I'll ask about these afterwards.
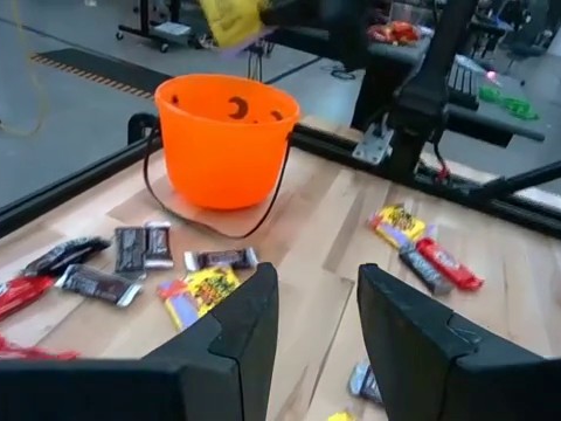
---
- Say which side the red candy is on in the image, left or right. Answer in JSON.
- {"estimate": "right"}
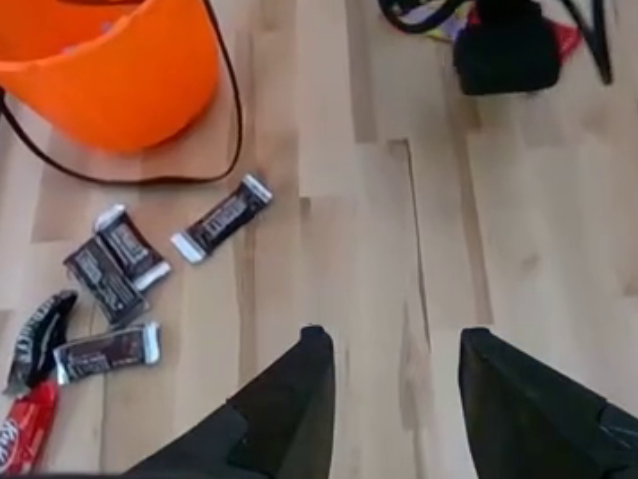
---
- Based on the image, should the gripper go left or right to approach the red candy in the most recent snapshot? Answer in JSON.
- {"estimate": "left"}
